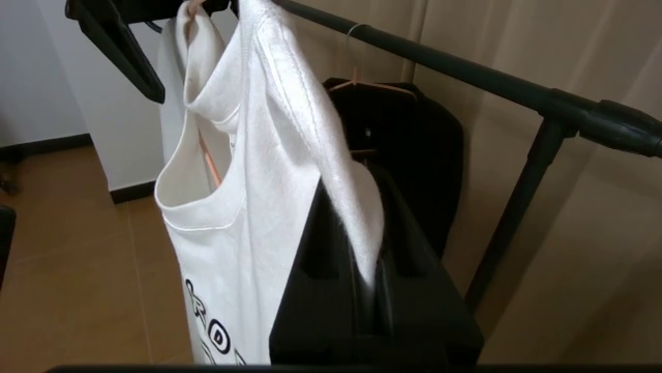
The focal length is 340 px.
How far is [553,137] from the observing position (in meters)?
0.331

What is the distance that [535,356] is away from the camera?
2.544 ft

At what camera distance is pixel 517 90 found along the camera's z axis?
337mm
